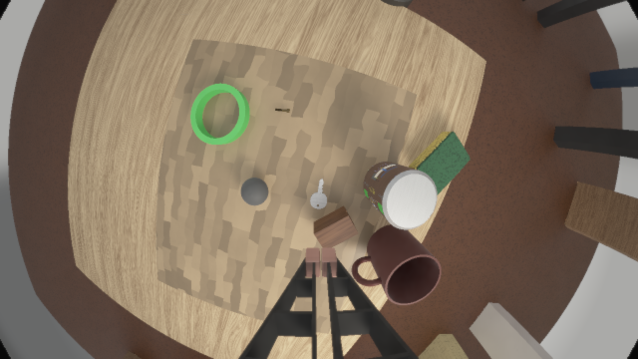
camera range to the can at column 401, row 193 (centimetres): 24.1
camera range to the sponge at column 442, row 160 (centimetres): 31.1
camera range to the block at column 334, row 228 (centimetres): 31.1
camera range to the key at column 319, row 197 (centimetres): 34.9
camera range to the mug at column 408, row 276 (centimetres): 32.6
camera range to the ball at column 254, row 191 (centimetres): 30.5
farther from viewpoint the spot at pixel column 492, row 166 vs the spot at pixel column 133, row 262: spot at pixel column 492, row 166
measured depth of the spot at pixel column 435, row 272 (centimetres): 27.3
